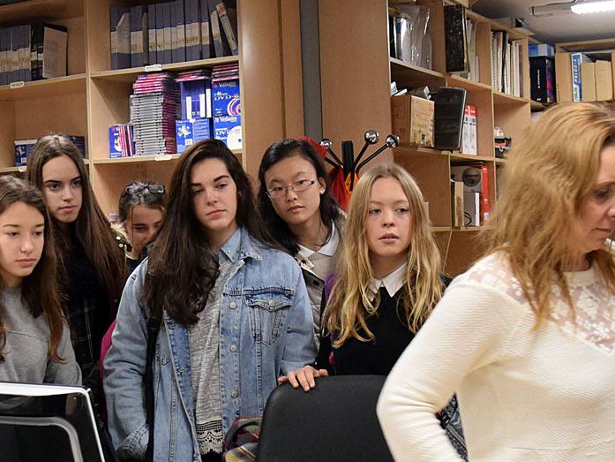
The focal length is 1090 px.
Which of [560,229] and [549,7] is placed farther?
[549,7]

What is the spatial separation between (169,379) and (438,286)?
28.3 inches

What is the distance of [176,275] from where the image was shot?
9.10 ft

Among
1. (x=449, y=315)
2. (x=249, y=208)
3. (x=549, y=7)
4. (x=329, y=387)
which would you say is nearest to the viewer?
(x=449, y=315)

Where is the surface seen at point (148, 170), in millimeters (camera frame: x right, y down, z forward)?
(-863, -331, 5901)

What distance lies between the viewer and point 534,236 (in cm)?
168

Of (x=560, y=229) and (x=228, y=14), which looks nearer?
(x=560, y=229)

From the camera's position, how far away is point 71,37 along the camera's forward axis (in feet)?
19.7

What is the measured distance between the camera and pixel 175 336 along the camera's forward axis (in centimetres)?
279

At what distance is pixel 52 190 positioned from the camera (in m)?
3.13

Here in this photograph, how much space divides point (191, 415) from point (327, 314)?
43 cm

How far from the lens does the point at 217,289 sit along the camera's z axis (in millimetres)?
2813

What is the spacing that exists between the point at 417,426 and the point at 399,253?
4.08ft

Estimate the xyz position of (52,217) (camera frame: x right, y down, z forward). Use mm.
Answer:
(-725, -38, 3063)

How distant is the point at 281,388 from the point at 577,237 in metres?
0.96

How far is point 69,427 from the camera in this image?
1652 millimetres

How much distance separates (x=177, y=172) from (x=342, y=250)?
48cm

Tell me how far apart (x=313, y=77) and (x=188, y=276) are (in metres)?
2.95

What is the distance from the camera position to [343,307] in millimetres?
2726

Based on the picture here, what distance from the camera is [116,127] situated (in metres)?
5.61

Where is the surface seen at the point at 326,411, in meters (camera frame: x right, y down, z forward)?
(0.04, 0.40, 2.42)

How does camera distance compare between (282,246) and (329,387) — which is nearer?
(329,387)

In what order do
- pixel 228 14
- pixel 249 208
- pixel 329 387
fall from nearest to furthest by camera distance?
pixel 329 387
pixel 249 208
pixel 228 14
